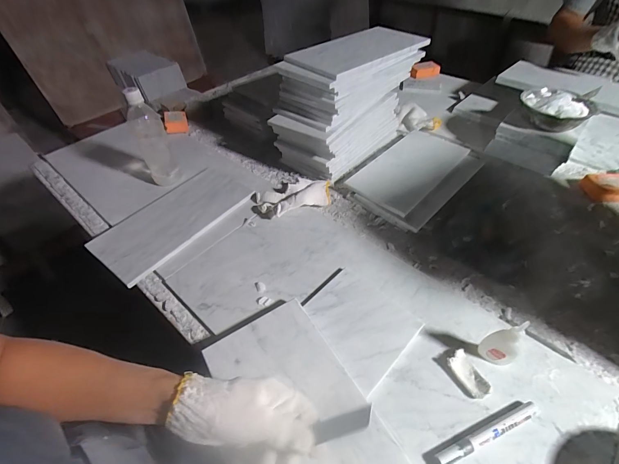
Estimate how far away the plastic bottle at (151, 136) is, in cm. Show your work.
Opposite edges: (130, 87), (170, 185)
Real span ≈ 23.0 cm
Apparent span = √((170 − 130)² + (185 − 87)²) = 106 px
Focal length ≈ 310 px
Distance from the camera = focal length × real span / apparent span = 310 × 23.0 / 106 = 67.3 cm
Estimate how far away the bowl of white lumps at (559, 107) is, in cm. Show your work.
Opposite edges: (521, 105), (597, 106)
Real span ≈ 17.2 cm
Apparent span = √((597 − 521)² + (106 − 105)²) = 76 px
Distance from the camera = focal length × real span / apparent span = 310 × 17.2 / 76 = 70.2 cm
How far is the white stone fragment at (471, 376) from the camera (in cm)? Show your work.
Opposite edges: (453, 354), (485, 396)
Real span ≈ 7.1 cm
Apparent span = √((485 − 453)² + (396 − 354)²) = 53 px
Distance from the camera = focal length × real span / apparent span = 310 × 7.1 / 53 = 41.5 cm
